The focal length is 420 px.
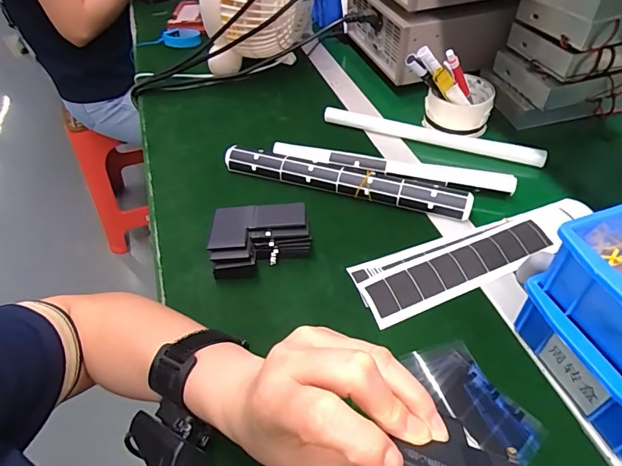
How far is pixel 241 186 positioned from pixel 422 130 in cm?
25.7

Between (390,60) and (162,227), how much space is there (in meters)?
0.438

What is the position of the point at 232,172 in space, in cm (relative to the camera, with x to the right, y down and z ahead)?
(-10.0, -7.8, 54.0)

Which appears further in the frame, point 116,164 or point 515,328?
point 116,164

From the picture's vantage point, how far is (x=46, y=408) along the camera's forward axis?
30.3cm

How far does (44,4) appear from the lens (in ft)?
2.838

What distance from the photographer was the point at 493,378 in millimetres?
355

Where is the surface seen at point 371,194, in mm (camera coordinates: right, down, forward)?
(70, -45, 486)

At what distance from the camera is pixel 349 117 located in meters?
0.592

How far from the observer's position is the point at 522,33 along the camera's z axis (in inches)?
23.55

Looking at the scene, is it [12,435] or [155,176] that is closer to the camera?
[12,435]

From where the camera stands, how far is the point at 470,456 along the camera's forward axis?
19.4cm

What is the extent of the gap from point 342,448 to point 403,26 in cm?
58.7

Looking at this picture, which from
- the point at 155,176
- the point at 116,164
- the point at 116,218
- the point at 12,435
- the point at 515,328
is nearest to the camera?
the point at 12,435

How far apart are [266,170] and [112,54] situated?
707 mm

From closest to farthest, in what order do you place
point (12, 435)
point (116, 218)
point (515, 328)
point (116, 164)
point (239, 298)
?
1. point (12, 435)
2. point (515, 328)
3. point (239, 298)
4. point (116, 218)
5. point (116, 164)

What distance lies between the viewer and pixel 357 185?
0.489 meters

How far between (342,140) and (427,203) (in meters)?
0.196

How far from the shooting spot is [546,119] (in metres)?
0.592

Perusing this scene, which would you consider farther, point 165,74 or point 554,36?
point 165,74

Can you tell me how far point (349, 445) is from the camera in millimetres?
159

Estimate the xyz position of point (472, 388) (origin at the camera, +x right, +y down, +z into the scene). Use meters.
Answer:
(0.132, 0.127, 0.345)

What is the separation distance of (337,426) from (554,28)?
1.942 ft
